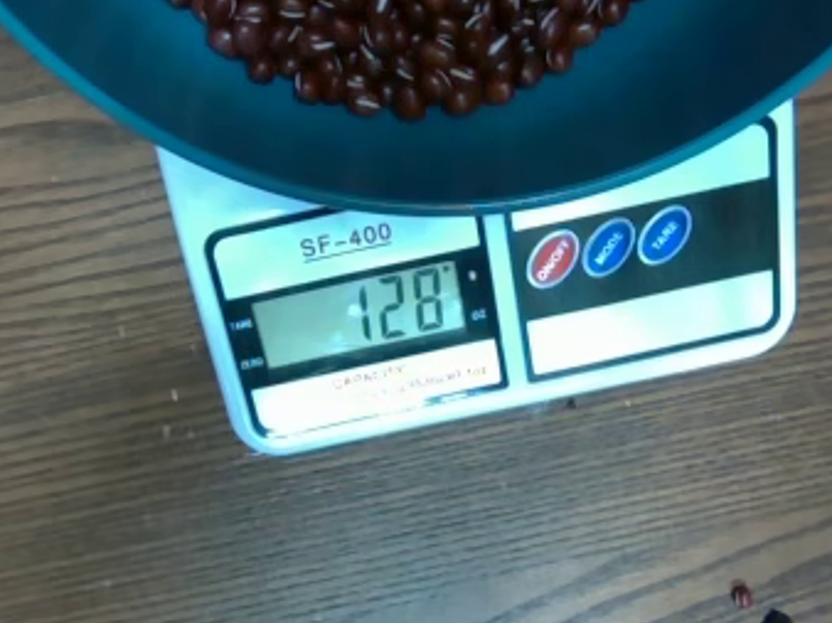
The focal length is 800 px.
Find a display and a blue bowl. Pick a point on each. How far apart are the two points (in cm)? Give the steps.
Display: pixel (397, 306), depth ≈ 20.5 cm
Blue bowl: pixel (752, 18), depth ≈ 13.8 cm
Difference in the image plane ≈ 7.4 cm
Depth difference = 20.5 − 13.8 = 6.7 cm
Straight-line distance = √(difference in the image plane² + depth difference²) = √(7.4² + 6.7²) = 10.0 cm
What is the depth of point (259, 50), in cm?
16.1
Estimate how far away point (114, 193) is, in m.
0.213
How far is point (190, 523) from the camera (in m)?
0.235
